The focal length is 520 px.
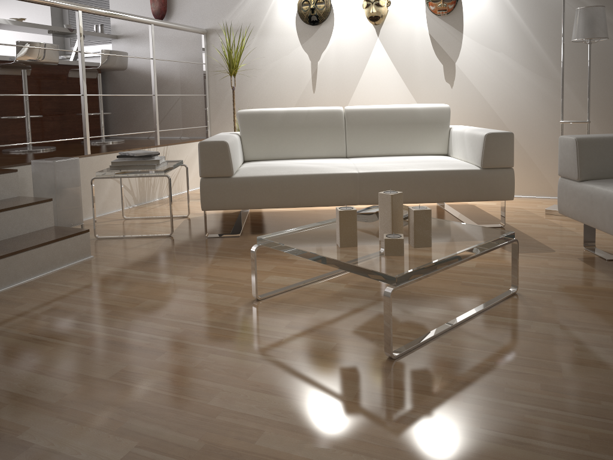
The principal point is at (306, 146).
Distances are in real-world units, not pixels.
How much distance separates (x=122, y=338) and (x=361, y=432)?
3.02ft

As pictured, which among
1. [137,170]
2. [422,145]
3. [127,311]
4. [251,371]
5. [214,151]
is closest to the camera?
[251,371]

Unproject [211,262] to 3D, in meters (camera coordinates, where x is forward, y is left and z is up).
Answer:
(2.60, 0.47, -0.57)

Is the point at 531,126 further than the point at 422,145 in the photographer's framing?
Yes

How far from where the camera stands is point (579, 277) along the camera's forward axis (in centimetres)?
223

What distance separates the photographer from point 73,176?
10.4 feet

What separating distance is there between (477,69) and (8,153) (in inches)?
145

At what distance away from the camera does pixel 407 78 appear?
4.30 metres

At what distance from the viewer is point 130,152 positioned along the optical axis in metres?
3.23

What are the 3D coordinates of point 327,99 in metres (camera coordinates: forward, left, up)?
(4.59, -0.19, 0.41)

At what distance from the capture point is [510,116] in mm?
4009

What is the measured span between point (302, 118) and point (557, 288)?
1.92m

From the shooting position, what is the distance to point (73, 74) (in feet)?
15.9

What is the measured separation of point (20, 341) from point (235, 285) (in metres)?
0.82

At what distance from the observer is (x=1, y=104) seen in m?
4.45

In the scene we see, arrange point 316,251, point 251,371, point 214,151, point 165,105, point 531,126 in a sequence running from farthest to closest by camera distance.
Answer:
point 165,105
point 531,126
point 214,151
point 316,251
point 251,371

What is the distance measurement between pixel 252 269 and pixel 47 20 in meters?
4.96

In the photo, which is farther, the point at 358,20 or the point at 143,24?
the point at 143,24

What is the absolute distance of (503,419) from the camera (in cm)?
126

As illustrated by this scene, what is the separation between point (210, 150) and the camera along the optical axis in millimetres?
2884

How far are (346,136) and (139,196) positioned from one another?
1.78 m

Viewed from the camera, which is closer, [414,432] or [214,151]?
[414,432]

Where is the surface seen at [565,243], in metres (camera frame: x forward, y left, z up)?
(2.75, -1.36, -0.51)
